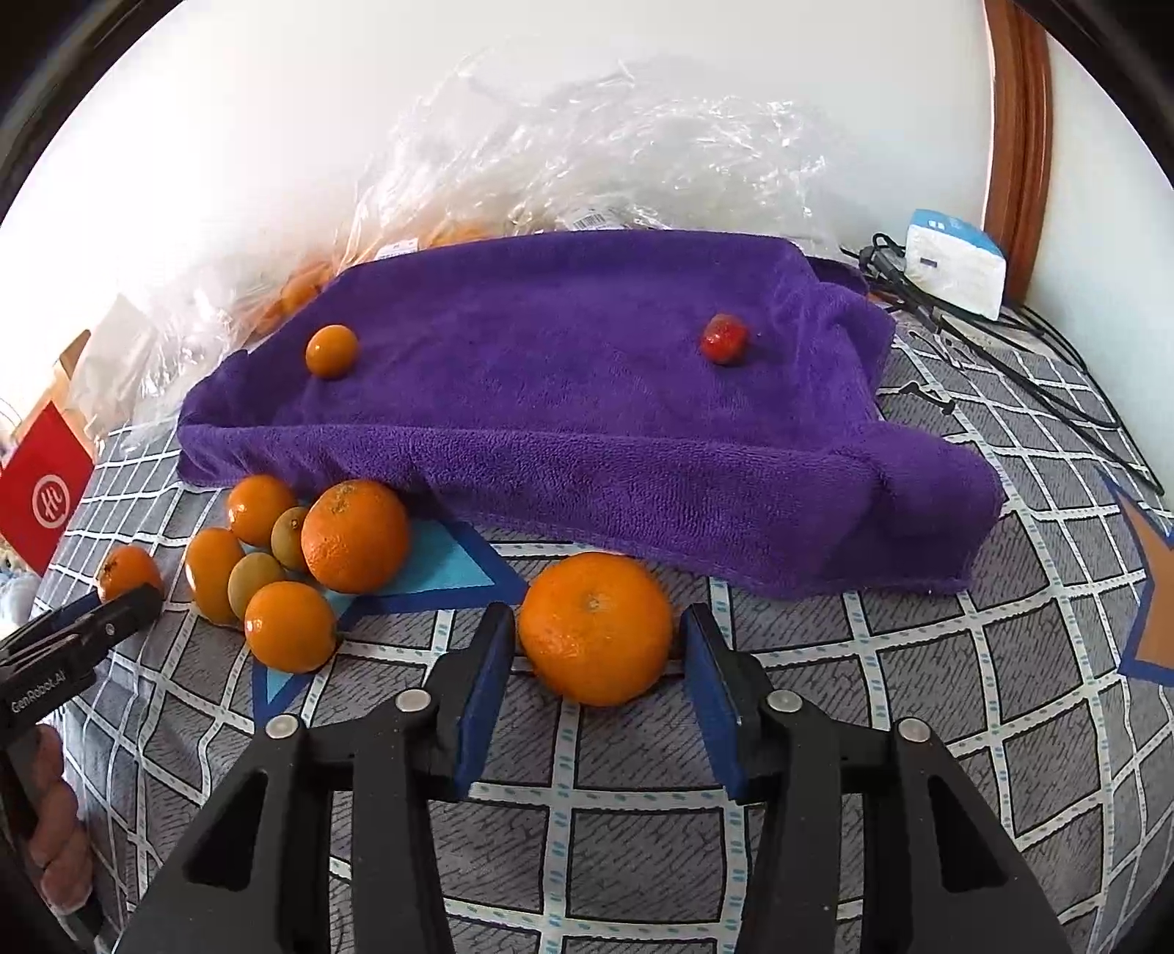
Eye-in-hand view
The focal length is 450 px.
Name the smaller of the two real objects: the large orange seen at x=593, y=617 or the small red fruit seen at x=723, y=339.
small red fruit
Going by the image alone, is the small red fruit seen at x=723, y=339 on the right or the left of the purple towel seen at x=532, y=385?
right
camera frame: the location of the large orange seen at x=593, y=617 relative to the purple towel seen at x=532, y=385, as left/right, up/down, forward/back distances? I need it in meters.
0.028 to the right, 0.079 down and 0.099 back
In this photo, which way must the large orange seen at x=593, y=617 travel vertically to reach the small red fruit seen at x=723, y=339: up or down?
up
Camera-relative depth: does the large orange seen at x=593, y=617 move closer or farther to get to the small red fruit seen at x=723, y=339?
farther
